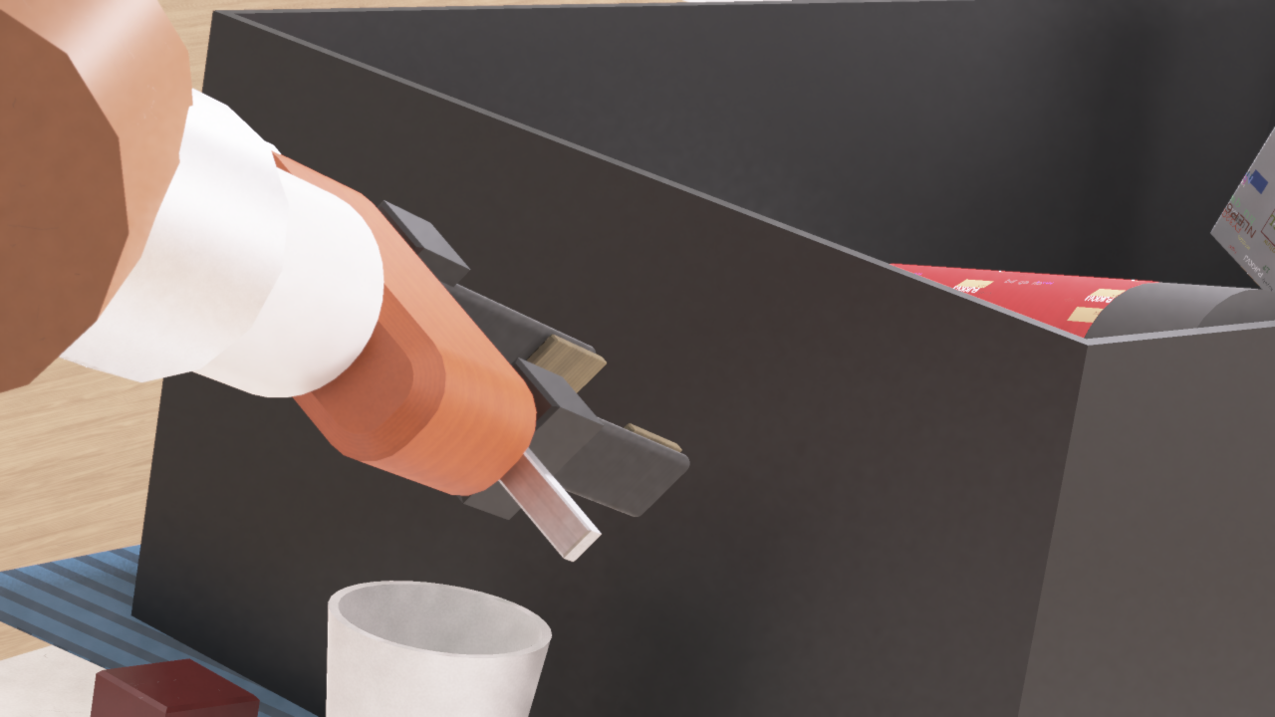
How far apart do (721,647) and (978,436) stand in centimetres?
12.8

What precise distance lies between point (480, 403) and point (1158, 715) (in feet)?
1.696

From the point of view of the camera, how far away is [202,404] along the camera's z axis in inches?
61.56

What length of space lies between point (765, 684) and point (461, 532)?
0.142 metres

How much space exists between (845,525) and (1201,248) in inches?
25.53

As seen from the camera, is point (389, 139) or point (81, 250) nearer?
point (81, 250)

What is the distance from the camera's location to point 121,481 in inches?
158.76

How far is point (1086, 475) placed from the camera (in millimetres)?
1293

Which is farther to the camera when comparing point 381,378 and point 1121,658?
point 1121,658

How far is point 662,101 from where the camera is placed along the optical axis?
1.704 m

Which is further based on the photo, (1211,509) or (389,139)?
(389,139)

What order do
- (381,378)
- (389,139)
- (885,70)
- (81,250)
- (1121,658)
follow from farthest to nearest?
1. (885,70)
2. (389,139)
3. (1121,658)
4. (381,378)
5. (81,250)

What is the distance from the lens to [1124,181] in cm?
191.1

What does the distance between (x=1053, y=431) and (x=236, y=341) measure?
0.497 meters

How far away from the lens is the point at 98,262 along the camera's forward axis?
2.385ft

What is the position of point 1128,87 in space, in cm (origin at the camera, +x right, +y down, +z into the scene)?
(20.6, -11.4, 189.5)

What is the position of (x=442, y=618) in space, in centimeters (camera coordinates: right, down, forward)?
(-6.1, 8.1, 141.3)

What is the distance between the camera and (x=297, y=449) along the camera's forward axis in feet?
5.015

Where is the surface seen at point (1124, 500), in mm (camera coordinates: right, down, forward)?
(141, 41, 1309)

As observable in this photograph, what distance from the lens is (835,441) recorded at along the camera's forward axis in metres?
1.349

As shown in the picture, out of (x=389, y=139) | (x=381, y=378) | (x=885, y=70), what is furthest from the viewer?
(x=885, y=70)

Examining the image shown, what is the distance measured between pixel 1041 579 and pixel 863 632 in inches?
2.88

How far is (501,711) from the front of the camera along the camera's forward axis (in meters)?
1.364
